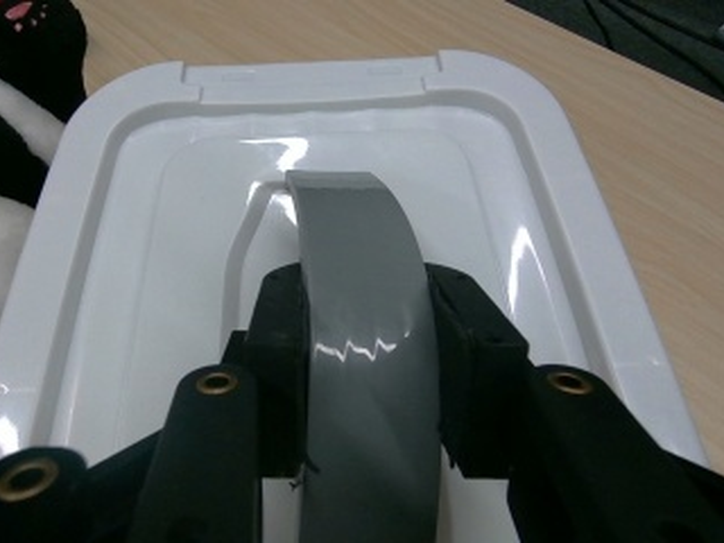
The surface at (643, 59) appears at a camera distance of 133.7 centimetres.
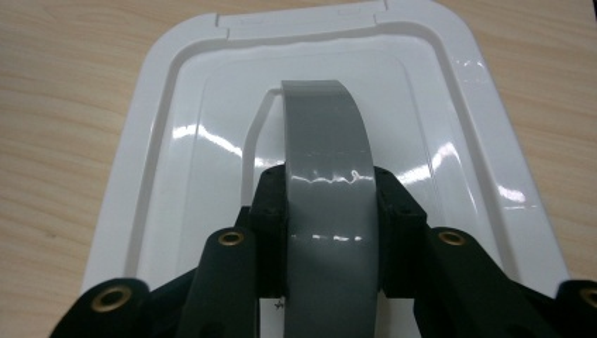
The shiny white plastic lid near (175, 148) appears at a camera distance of 15.5 centimetres.
